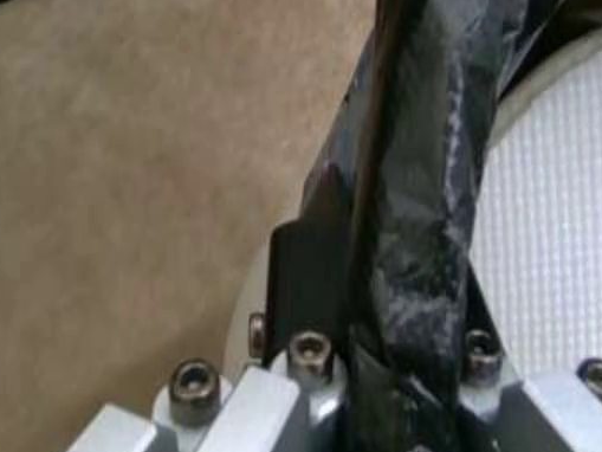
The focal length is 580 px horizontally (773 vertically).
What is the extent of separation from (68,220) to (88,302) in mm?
50

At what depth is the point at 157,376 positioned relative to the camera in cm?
42.6

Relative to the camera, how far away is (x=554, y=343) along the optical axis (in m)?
0.19

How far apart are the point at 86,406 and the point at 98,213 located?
4.30 inches

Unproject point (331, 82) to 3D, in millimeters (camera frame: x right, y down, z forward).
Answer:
(30, -105, 562)

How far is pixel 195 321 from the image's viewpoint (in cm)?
44.8

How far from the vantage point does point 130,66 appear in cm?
49.1

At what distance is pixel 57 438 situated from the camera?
0.39 metres

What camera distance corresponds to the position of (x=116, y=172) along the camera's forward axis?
1.510ft

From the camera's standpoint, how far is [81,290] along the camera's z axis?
16.72 inches

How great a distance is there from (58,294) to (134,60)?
0.537 feet

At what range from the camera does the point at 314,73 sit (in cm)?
55.8

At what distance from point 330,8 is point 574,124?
423mm

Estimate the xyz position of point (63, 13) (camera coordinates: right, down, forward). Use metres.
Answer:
(-0.199, -0.134, 0.484)

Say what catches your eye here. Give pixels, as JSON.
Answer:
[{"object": "black bag", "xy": [446, 85]}]
